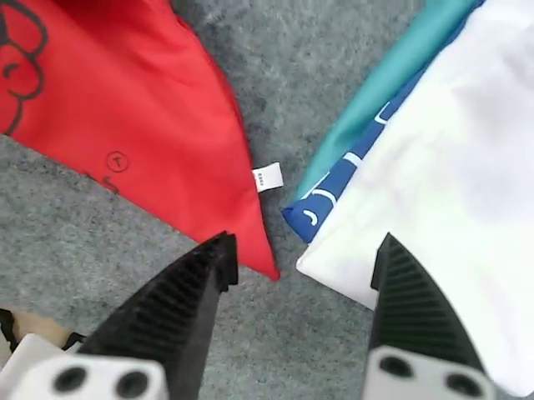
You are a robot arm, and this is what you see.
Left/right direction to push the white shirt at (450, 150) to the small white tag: left.
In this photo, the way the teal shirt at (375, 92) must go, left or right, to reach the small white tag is left.
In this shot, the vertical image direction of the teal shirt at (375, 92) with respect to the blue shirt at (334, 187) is up.
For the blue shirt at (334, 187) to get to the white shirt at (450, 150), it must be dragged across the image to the right.
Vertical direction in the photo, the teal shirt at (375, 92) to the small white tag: down.
